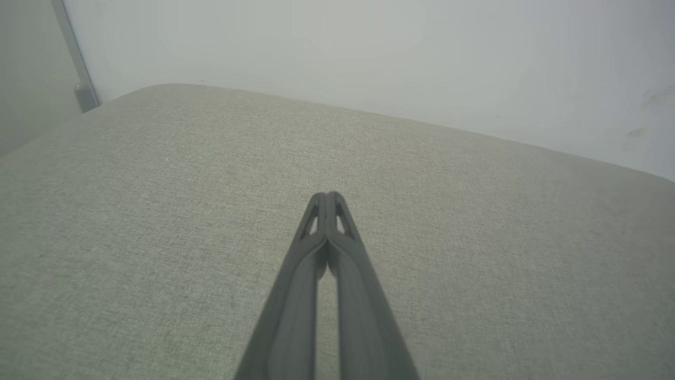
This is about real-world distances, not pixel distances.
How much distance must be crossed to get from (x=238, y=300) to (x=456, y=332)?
158 mm

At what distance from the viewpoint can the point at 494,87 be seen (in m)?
0.607

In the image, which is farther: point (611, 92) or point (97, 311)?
point (611, 92)

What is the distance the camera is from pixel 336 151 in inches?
12.96

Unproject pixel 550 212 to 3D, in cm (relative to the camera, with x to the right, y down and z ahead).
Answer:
(24.6, 3.6, 29.1)

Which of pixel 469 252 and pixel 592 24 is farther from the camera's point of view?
pixel 592 24

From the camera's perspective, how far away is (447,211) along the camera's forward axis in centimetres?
26.8

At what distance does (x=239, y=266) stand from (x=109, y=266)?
0.302 feet

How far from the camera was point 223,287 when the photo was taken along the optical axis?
18.4 cm

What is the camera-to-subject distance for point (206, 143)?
12.06 inches

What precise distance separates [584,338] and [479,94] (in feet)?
1.849

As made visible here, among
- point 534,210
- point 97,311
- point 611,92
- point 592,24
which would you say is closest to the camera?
point 97,311

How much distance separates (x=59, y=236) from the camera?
0.192m

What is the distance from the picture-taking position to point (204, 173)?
26.5cm

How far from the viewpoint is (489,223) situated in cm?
26.3

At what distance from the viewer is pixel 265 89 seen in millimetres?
673

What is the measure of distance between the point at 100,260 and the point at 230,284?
97mm

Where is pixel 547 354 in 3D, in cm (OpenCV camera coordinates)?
(15.3, 12.6, 17.8)

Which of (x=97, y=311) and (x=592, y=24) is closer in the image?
(x=97, y=311)

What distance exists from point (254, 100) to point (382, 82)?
0.331 m

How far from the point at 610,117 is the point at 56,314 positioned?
1011 mm

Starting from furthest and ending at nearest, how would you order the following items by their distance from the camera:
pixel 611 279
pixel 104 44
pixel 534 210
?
1. pixel 104 44
2. pixel 534 210
3. pixel 611 279

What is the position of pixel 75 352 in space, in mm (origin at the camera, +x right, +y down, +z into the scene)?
(-156, 103, 144)
